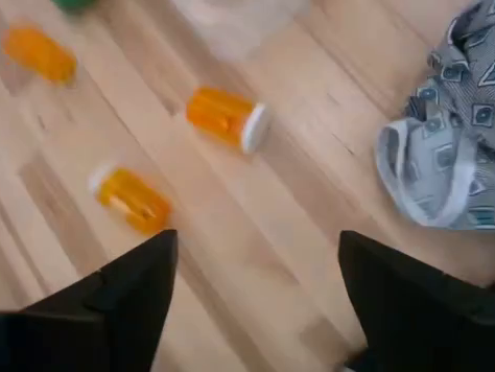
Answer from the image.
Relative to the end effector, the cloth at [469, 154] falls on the right.
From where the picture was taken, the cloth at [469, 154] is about 24 cm away.
